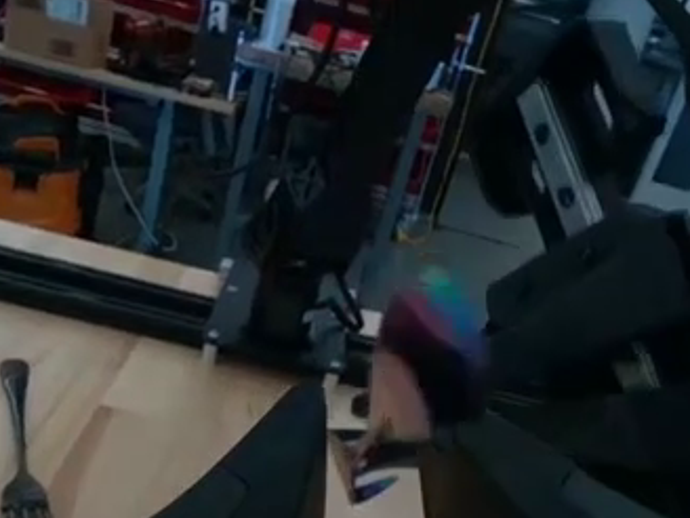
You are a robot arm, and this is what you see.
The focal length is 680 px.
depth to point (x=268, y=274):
0.58 metres
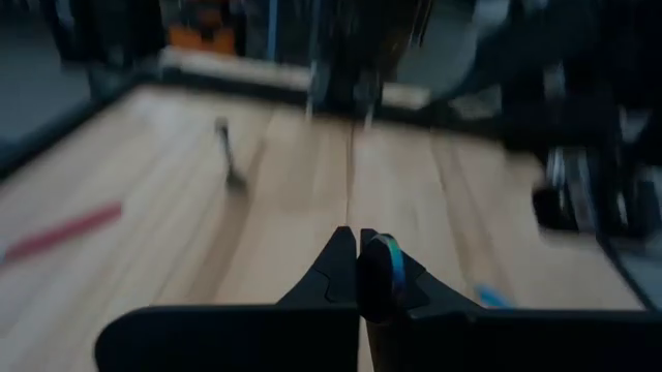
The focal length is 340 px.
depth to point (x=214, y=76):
0.64 metres
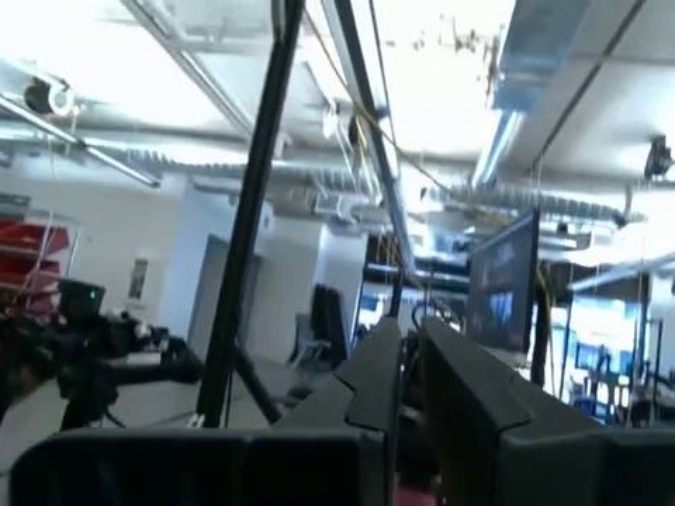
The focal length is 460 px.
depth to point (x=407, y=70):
3.11 metres
